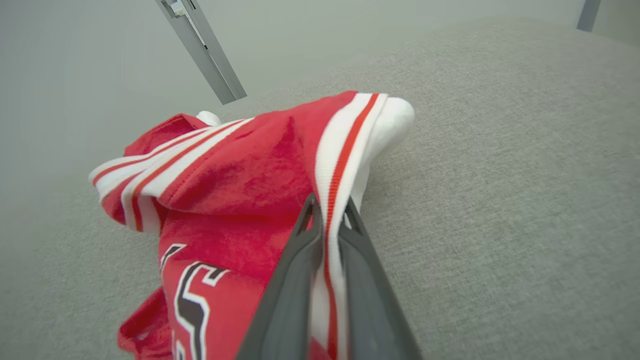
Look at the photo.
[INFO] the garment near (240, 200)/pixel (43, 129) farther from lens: pixel (43, 129)
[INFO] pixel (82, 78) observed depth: 22.7in
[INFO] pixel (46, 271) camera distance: 8.2in
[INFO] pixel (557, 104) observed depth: 6.7in
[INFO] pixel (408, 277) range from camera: 4.9in
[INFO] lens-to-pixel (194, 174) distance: 5.0in
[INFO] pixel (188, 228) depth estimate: 5.5in
